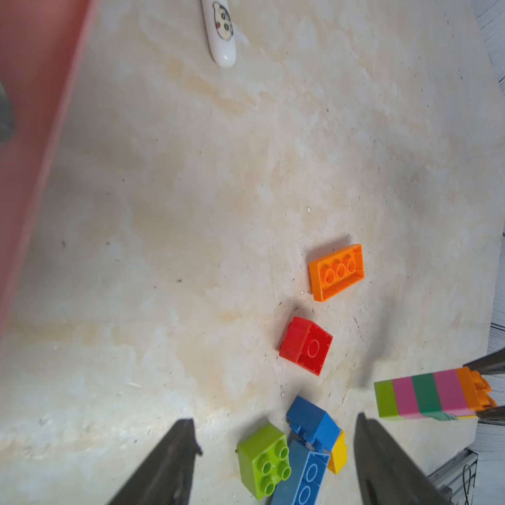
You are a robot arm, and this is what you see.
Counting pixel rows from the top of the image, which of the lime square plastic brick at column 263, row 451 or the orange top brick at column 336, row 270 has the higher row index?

The lime square plastic brick.

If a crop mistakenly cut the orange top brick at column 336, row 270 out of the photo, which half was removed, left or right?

Right.

